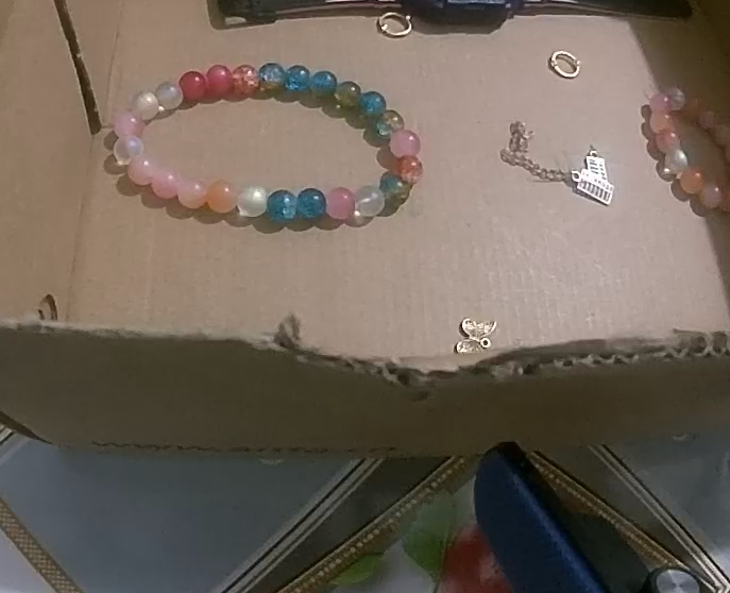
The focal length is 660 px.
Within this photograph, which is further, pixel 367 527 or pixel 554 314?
pixel 554 314

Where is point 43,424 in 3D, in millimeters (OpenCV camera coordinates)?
(-68, 29, 127)

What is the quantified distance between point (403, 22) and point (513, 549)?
0.682 ft

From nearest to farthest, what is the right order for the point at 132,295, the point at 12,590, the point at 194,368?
the point at 194,368 → the point at 12,590 → the point at 132,295

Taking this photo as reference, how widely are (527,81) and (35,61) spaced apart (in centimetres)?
18.3

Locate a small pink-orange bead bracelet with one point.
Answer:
(697, 147)

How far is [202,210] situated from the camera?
0.200 meters

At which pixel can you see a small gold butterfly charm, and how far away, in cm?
(476, 333), 20.2 cm

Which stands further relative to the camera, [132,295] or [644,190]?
[644,190]

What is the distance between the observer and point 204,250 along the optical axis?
0.642 ft

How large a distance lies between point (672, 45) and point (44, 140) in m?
0.276

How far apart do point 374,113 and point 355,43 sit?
0.040 meters

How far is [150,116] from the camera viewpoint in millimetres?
206

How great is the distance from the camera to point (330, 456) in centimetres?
18.1

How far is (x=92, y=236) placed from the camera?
191 mm

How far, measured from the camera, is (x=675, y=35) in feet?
0.908

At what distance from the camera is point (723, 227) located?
237 mm

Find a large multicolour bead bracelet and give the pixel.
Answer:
[267, 141]

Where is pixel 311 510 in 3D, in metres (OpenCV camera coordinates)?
(-0.013, 0.059, 0.174)

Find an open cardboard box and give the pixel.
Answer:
(107, 333)

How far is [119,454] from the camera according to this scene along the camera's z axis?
0.557ft
